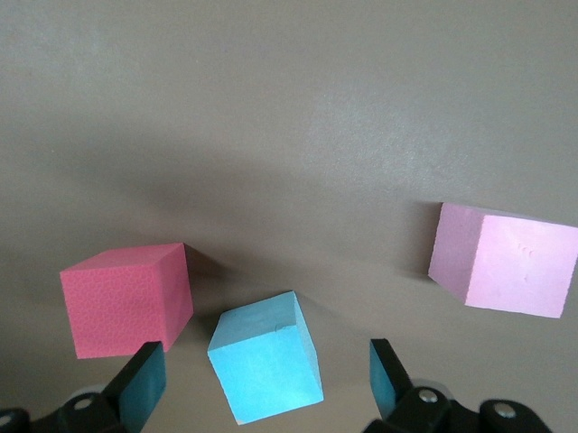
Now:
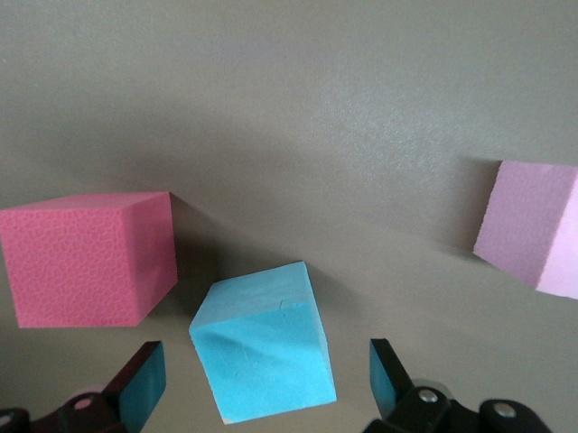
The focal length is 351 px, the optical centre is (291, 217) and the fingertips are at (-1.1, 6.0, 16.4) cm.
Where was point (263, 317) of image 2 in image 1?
[263, 339]
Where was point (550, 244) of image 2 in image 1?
[471, 270]
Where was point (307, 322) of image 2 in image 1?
[297, 340]
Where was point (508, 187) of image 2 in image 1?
[447, 224]
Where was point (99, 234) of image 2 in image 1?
[137, 284]
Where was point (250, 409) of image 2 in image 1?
[258, 412]
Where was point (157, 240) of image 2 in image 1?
[177, 283]
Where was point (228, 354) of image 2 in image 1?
[238, 369]
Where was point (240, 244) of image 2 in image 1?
[242, 280]
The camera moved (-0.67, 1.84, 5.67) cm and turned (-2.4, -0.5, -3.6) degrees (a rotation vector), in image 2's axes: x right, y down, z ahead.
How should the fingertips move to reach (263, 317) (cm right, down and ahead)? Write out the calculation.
Same point in image 1: (263, 339)
Lens distortion: small
With the camera's turn undone = (263, 339) rotated by (2.4, 0.5, 3.6) degrees = (259, 321)
Shift in x = 259 - 263 = -4 px, too small to triangulate
Depth ~ 16.4 cm
Right of the camera = (x - centre x) * depth / focal length = (263 - 291) * 16.4 / 351 = -1.3 cm
Down from the camera = (y - centre y) * depth / focal length = (317 - 217) * 16.4 / 351 = 4.7 cm
Offset = (right, down, depth) - fingertips = (-1.3, 4.7, 16.4) - (-1.1, 6.0, 16.4) = (-0.2, -1.3, 0.0) cm
Would the fingertips close on that exact spot? maybe
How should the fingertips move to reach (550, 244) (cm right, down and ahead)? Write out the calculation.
Same point in image 1: (471, 270)
Lens distortion: small
With the camera's turn undone = (471, 270) rotated by (2.4, 0.5, 3.6) degrees = (471, 267)
Shift in x = 471 - 550 = -79 px
Pixels from centre = 471 - 291 = 180 px
Depth = (focal length * move right - pixels from centre * move ahead) / shift = (351 * (-0.67) - 180 * 5.67) / (-79) = (-235.17 - 1020.6) / (-79) = -1255.77 / (-79) = 15.9 cm
Right of the camera ~ 11.9 cm
Down from the camera ~ 1.2 cm
Offset = (right, down, depth) - fingertips = (11.9, 1.2, 15.9) - (-1.1, 6.0, 16.4) = (13.0, -4.8, -0.5) cm
Would the fingertips close on that exact spot? no
